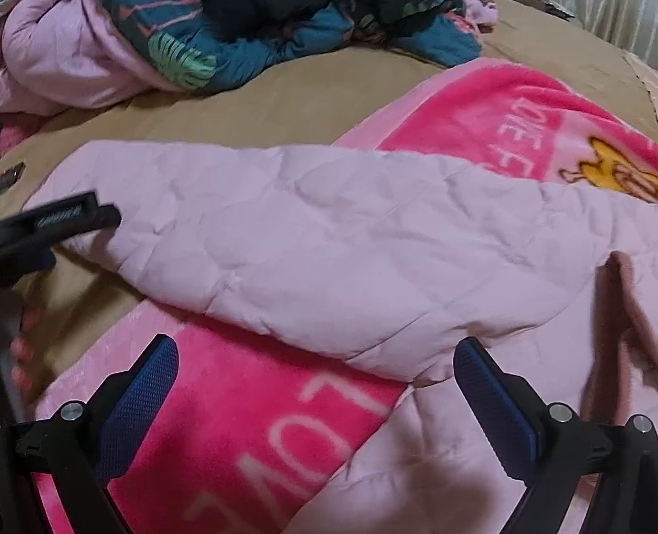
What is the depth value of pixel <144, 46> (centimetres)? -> 33.9 cm
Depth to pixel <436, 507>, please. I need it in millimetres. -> 114 mm
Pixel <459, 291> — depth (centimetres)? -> 17.0 cm
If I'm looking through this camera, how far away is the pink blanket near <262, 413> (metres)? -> 0.172 m
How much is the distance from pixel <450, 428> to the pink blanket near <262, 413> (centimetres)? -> 9.7 cm
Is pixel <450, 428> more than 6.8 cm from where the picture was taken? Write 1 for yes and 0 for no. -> 1
